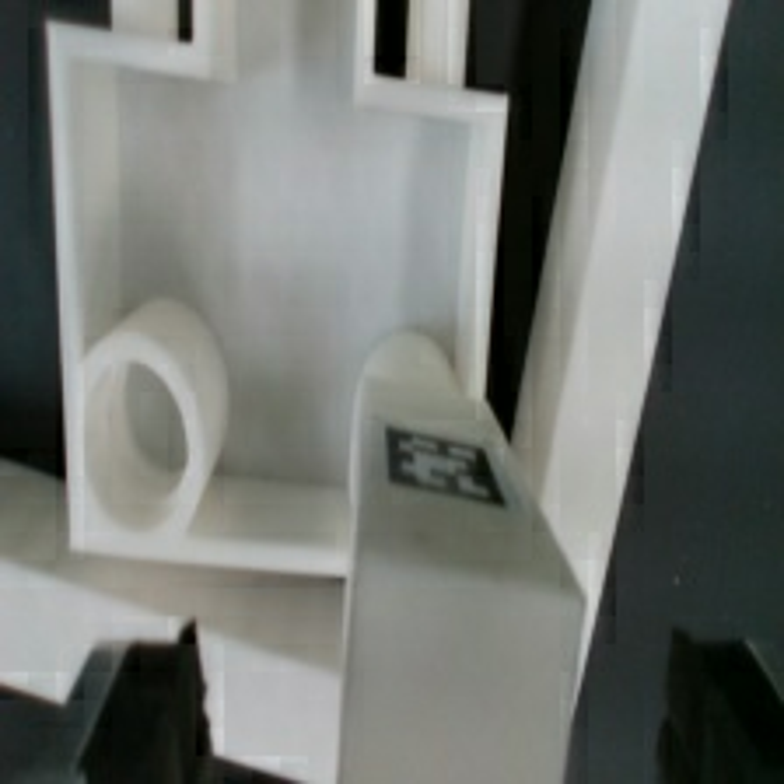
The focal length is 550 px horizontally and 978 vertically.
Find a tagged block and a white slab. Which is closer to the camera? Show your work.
Tagged block: pixel (449, 561), depth ≈ 7.3 cm
White slab: pixel (281, 246), depth ≈ 15.6 cm
Depths: 7.3 < 15.6
Closer to the camera: tagged block
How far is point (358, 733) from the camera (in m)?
0.074
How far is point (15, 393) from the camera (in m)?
0.162
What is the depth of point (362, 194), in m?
0.155
